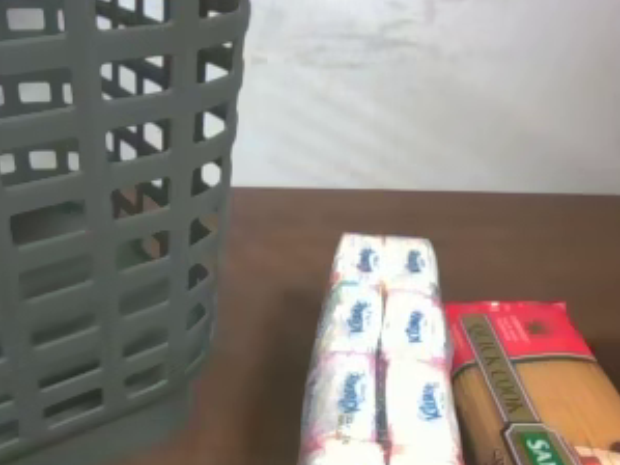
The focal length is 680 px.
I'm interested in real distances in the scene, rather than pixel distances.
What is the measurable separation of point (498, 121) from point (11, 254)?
49.8cm

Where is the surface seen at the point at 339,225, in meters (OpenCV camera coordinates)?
(0.024, -0.005, 0.566)

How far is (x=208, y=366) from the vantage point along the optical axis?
38.9cm

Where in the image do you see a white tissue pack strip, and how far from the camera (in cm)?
(378,441), 25.1 cm

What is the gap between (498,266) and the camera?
0.518 m

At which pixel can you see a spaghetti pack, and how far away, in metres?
(544, 459), 0.294 metres

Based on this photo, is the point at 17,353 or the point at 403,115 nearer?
the point at 17,353

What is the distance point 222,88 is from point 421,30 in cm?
38.0

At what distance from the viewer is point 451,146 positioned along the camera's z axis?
63.3cm

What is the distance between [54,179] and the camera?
0.724 feet

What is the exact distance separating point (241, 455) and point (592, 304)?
28.0cm

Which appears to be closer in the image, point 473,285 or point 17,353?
point 17,353

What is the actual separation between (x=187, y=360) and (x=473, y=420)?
143 mm

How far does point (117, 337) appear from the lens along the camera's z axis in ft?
0.895

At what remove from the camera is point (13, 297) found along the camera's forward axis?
0.231 meters

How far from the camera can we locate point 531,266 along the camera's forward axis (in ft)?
1.709

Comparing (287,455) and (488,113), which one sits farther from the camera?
(488,113)

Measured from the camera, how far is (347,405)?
268 mm

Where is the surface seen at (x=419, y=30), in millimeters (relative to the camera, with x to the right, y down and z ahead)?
(92, -171, 585)
